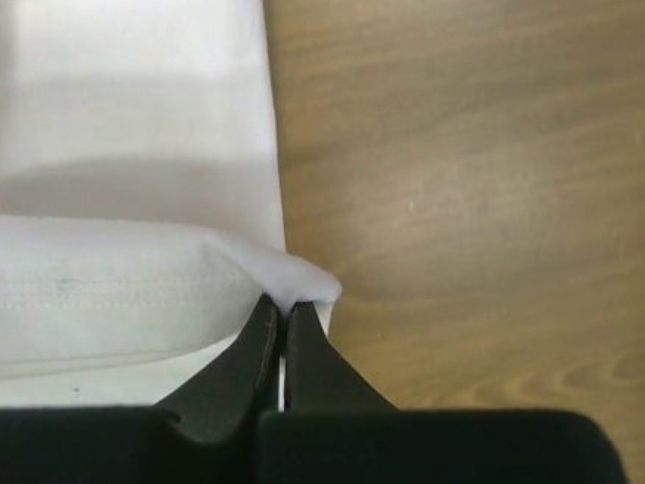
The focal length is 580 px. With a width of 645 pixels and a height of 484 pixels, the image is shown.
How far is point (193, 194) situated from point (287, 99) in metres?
0.051

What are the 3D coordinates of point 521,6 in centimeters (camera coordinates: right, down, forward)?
(7.2, -8.6, 21.0)

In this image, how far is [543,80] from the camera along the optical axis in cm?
22.0

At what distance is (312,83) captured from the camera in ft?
0.701

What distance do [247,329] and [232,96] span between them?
117 mm

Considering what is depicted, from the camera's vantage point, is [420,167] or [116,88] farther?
[420,167]

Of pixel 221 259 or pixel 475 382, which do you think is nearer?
pixel 221 259

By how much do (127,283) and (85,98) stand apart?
0.276 ft

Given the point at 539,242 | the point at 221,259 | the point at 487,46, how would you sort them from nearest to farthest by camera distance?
the point at 221,259 < the point at 487,46 < the point at 539,242

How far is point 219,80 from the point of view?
208 millimetres

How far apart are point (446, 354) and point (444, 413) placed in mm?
232

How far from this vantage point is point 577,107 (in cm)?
22.4

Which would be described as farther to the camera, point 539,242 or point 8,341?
point 539,242

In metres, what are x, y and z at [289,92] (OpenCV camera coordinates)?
(-0.012, -0.055, 0.214)

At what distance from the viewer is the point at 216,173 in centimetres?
22.1

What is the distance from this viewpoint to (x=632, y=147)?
232mm

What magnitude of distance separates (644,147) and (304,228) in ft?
0.459

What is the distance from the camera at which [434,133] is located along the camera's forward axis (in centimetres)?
22.4

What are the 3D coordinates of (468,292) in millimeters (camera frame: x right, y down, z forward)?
(62, 21, 249)

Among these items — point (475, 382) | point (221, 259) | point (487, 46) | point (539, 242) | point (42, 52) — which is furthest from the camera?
point (475, 382)

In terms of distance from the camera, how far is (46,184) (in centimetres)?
21.3

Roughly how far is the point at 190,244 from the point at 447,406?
16.7 cm

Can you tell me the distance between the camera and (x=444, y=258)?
0.243 meters
